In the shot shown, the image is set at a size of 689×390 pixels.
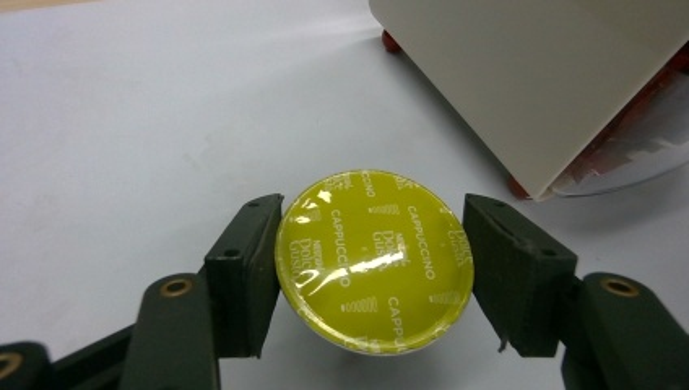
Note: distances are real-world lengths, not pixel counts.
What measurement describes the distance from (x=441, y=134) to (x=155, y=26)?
0.198 m

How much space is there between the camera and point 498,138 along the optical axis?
15.3 cm

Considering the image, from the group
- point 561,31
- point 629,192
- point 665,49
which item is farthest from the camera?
point 629,192

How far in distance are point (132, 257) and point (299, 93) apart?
0.391 ft

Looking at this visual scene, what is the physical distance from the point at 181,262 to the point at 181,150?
0.061 m

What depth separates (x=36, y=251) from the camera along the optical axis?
0.138 metres

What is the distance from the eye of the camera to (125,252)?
140 mm

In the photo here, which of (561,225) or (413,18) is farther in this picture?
(413,18)

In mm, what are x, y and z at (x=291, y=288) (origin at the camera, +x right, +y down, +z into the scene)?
(-12, 22, 83)

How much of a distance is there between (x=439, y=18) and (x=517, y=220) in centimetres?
12.0

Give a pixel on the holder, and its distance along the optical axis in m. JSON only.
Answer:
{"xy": [537, 73], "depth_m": 0.125}

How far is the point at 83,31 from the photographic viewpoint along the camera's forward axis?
22.3 centimetres

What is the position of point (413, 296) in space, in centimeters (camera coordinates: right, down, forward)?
(1.7, 2.4, 8.3)

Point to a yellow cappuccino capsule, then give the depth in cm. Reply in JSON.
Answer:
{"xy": [374, 260], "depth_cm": 8.7}

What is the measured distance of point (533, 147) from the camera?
5.35 inches

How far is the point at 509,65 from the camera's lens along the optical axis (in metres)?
0.135

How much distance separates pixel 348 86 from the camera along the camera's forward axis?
207 mm

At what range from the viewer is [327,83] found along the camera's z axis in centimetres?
20.8

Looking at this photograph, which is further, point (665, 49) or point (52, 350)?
point (52, 350)
